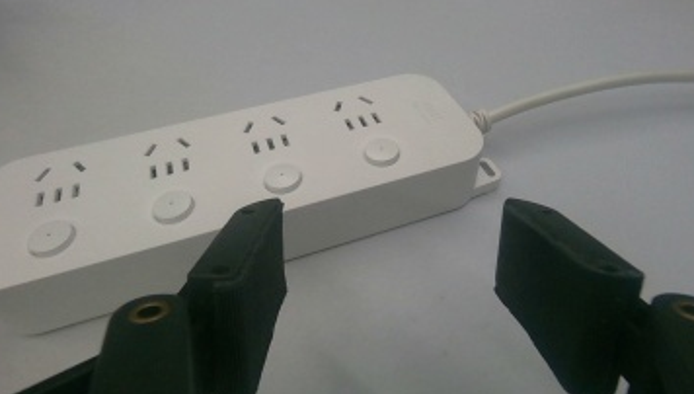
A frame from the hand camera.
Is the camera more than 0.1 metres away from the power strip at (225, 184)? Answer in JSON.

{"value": true}

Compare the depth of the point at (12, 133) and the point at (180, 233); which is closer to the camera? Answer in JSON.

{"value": "point at (180, 233)"}

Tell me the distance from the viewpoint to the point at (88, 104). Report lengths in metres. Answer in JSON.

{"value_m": 0.255}

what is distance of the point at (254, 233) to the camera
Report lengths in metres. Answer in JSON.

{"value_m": 0.085}

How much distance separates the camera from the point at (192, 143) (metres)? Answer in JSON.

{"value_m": 0.182}

